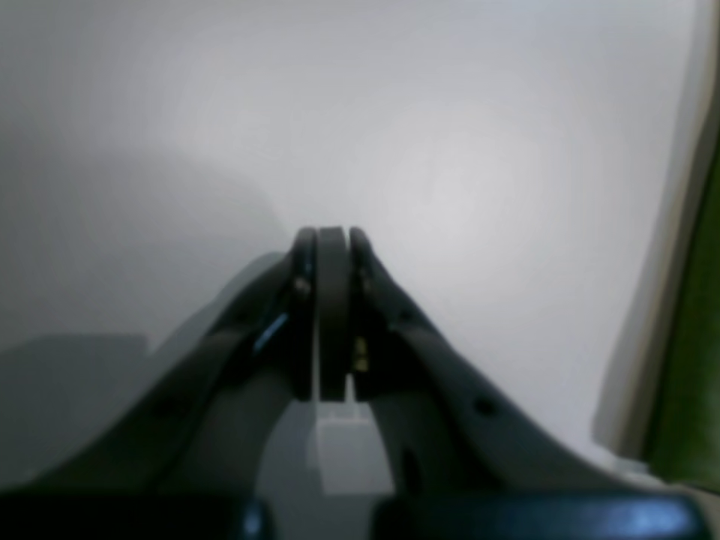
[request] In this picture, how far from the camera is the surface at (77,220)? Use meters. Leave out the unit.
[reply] 0.122
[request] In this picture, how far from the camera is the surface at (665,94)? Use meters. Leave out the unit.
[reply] 0.156
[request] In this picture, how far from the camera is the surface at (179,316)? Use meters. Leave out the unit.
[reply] 0.124
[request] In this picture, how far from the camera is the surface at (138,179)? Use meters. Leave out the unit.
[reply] 0.125
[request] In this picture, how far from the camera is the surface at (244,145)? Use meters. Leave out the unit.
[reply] 0.129
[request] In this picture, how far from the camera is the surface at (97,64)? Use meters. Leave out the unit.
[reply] 0.124
